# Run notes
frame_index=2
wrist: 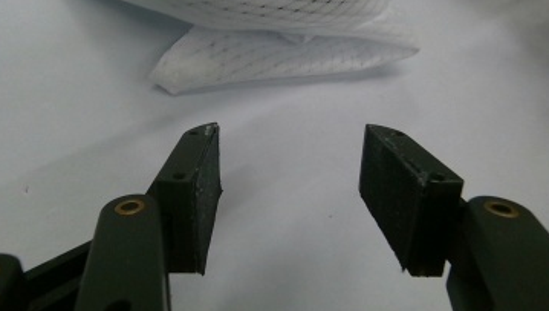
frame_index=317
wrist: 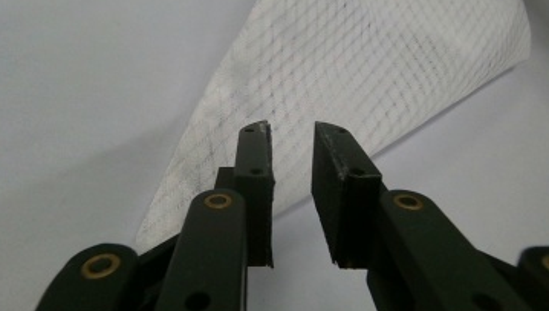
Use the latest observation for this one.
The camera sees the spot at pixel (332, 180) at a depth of 8.4 centimetres.
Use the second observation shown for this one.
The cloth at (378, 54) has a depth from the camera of 18.6 centimetres.
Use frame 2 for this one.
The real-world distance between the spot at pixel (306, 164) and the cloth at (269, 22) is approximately 6.3 centimetres.
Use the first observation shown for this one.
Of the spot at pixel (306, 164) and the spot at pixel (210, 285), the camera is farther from the spot at pixel (306, 164).
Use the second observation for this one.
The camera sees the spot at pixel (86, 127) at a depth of 11.1 centimetres.
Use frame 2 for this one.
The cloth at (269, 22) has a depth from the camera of 13.4 centimetres.
